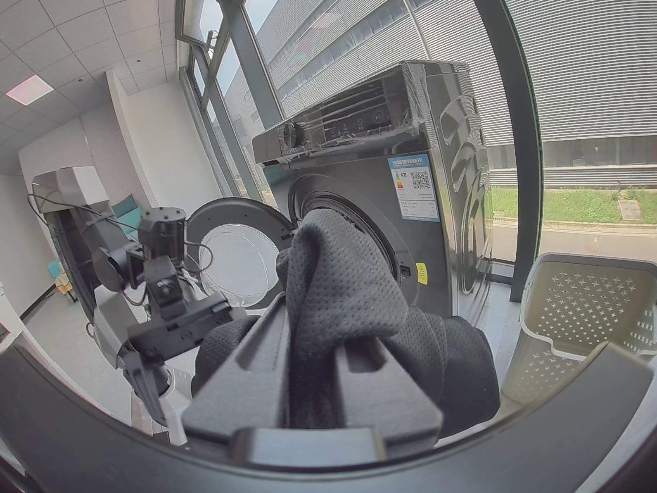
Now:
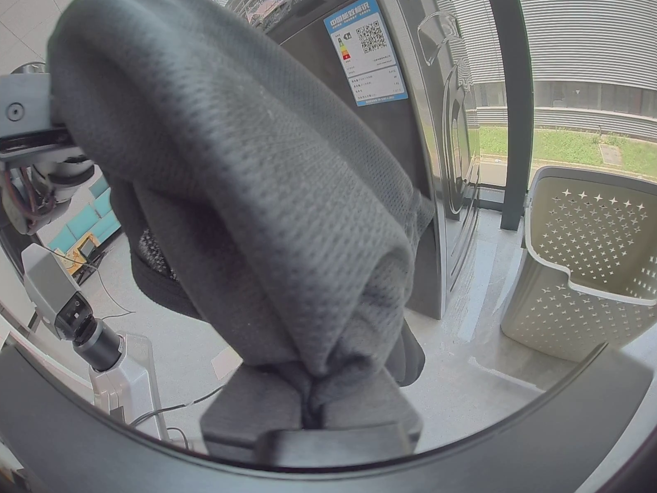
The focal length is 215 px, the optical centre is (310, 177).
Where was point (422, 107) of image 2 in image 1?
[448, 225]
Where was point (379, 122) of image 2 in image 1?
[416, 231]
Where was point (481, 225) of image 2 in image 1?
[492, 297]
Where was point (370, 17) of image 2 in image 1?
[422, 168]
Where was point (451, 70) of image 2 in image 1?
[475, 176]
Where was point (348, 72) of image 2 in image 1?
[399, 196]
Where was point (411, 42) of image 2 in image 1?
[446, 179]
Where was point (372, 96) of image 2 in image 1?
[414, 215]
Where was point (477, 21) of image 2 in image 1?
[498, 123]
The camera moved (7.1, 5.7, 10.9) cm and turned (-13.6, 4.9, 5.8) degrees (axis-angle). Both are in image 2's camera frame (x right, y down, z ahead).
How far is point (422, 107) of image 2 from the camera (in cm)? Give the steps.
Match in image 1: (448, 225)
Lens distortion: too large to triangulate
Depth by eye ≈ 21.2 cm
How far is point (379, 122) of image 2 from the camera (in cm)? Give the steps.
Match in image 1: (416, 231)
Lens distortion: too large to triangulate
Depth by eye ≈ 24.8 cm
